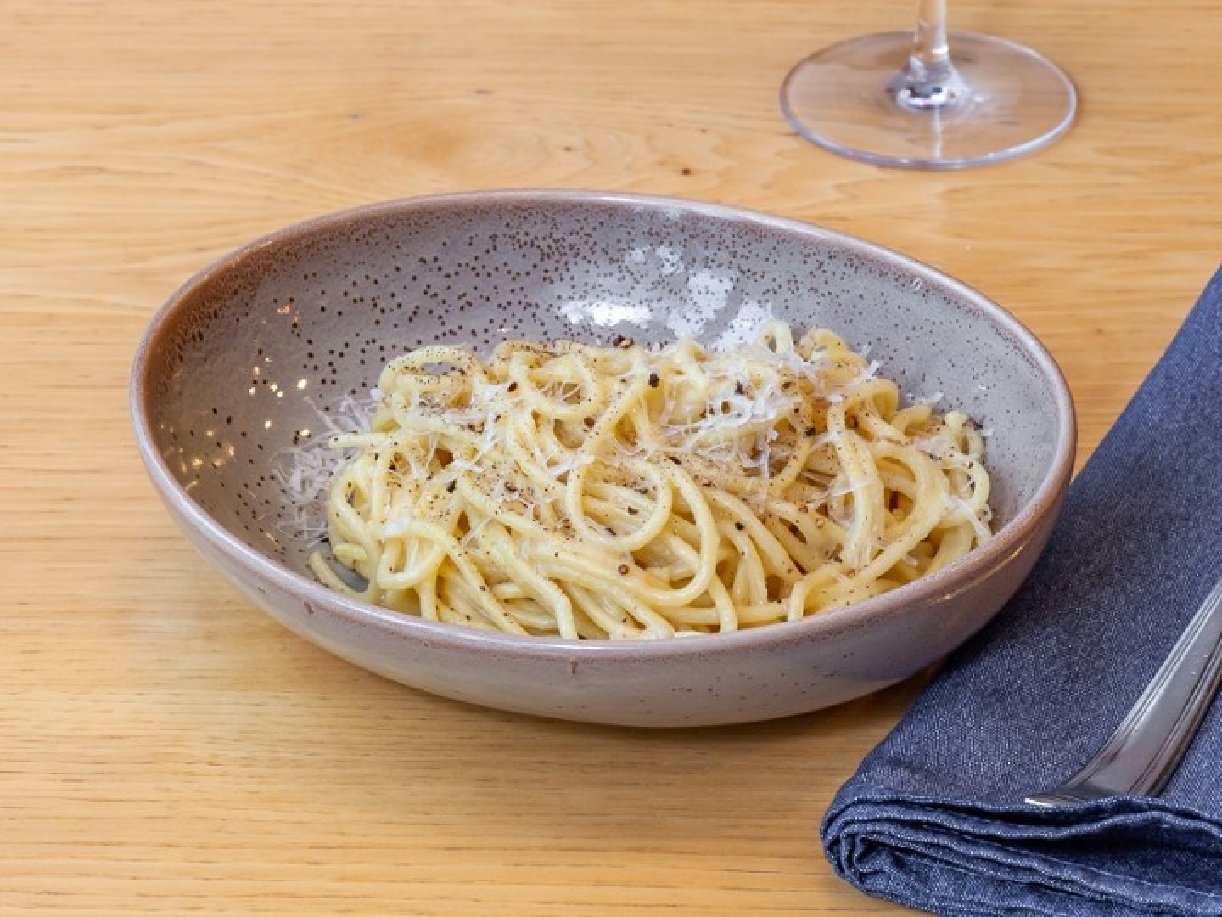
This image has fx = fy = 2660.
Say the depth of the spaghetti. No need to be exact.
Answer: ~57 centimeters
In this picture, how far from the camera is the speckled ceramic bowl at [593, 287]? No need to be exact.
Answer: ~65 centimeters
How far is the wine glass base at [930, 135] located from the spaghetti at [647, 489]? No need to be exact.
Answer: ~26 centimeters
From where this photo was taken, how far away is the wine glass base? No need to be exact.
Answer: ~79 centimeters
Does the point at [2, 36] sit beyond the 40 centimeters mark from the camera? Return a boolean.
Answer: true
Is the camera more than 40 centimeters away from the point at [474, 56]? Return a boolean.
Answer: true
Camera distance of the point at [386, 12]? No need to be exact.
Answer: ~88 centimeters
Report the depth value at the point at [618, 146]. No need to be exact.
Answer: ~78 centimeters
